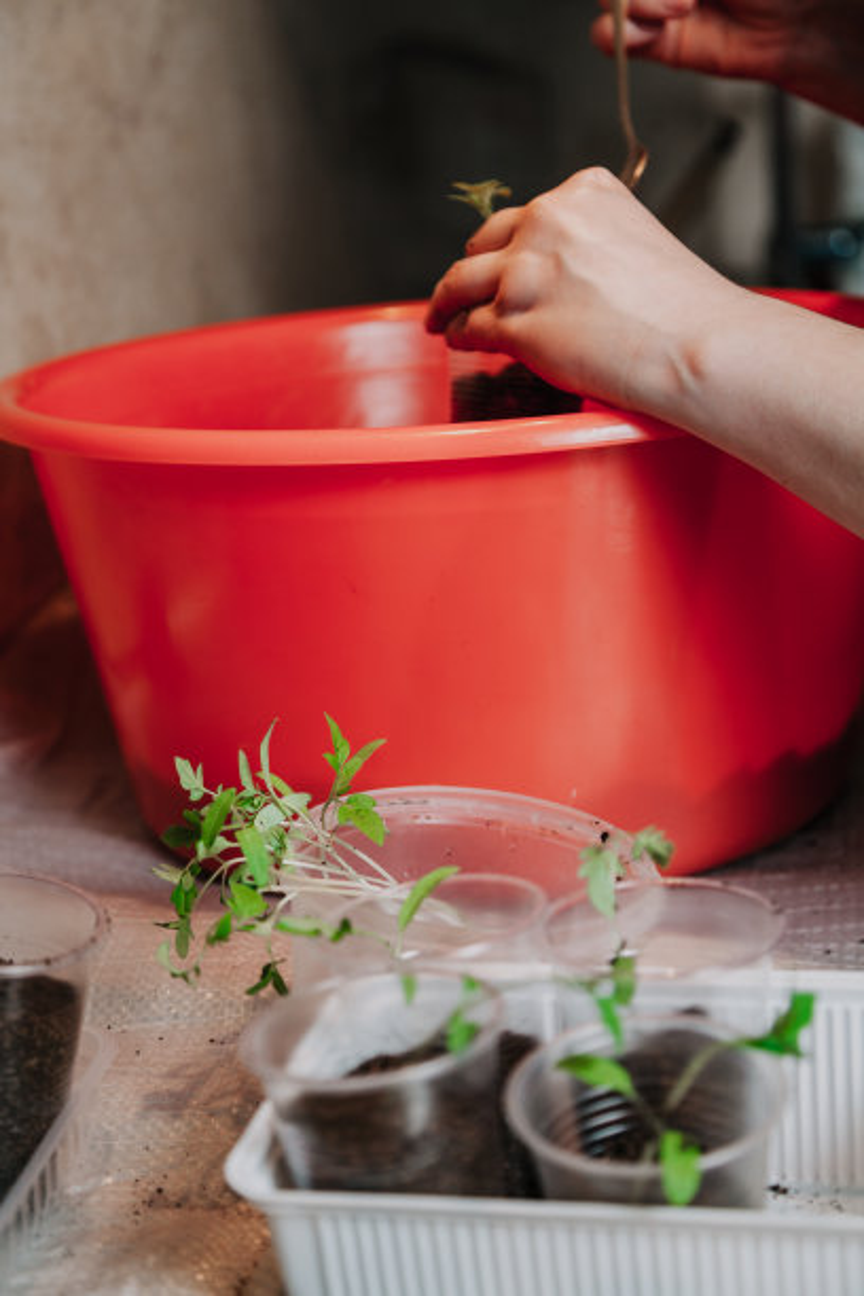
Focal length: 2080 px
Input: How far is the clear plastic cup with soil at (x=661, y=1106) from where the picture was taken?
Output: 0.546 m or so.
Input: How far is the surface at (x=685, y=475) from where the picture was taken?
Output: 0.734 m or so.
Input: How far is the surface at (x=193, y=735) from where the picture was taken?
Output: 0.793 m or so.
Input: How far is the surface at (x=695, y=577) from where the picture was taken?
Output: 0.753 m or so.
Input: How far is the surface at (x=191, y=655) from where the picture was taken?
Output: 0.773 m or so.
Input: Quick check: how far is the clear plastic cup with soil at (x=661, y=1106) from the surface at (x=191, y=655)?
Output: roughly 0.296 m
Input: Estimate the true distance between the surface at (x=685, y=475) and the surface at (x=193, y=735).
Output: Roughly 0.212 m.
